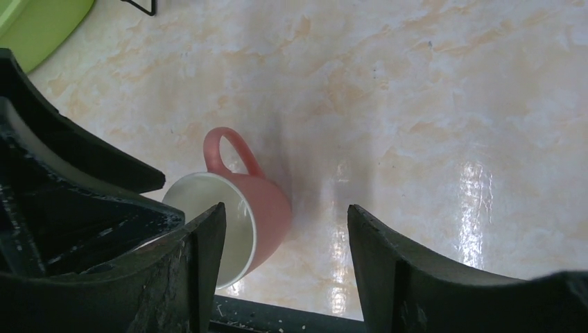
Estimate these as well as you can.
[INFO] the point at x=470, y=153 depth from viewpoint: 0.246 m.
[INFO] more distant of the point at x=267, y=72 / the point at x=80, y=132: The point at x=267, y=72.
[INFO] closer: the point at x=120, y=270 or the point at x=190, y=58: The point at x=120, y=270.
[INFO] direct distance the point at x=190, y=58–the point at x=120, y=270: 0.313 m.
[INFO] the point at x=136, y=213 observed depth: 0.174 m.
